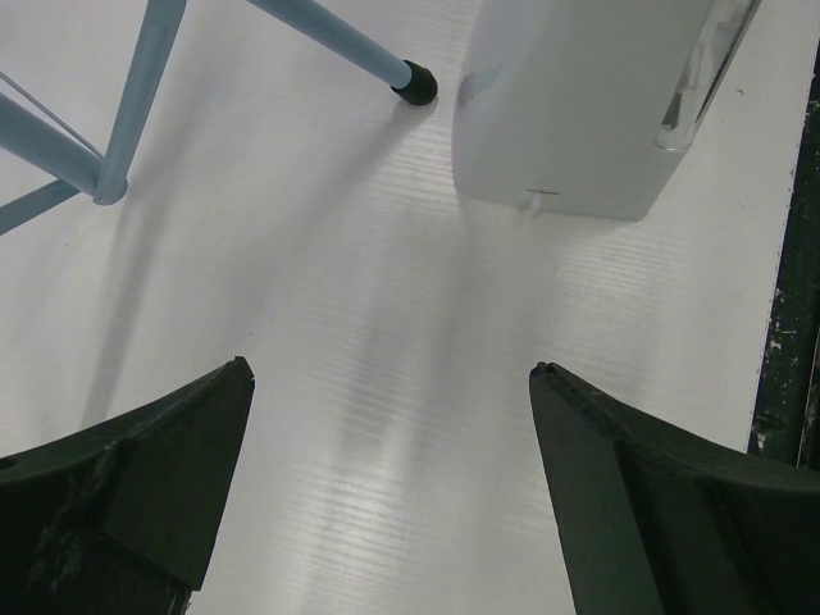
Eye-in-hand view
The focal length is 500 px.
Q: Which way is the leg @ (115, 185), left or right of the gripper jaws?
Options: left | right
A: left
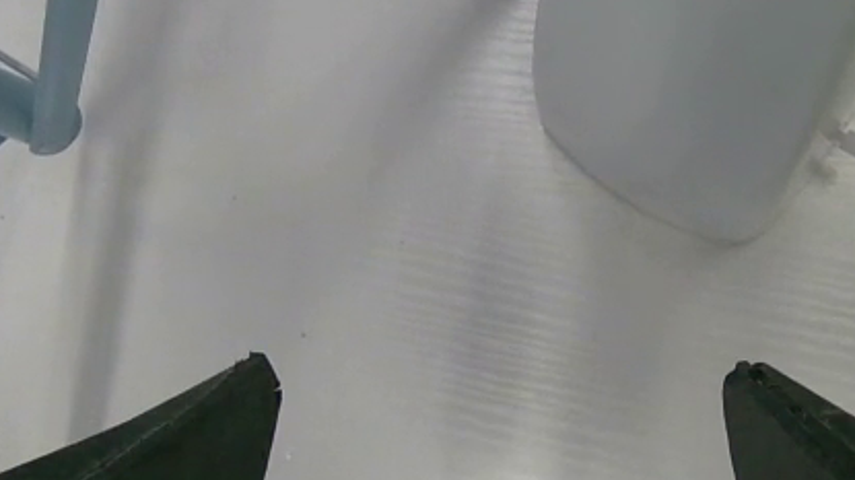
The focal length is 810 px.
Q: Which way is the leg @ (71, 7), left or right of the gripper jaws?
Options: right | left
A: left
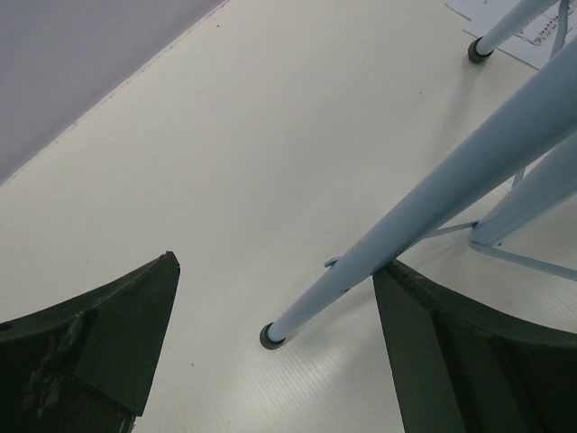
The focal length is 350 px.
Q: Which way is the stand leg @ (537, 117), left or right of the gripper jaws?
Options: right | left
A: right
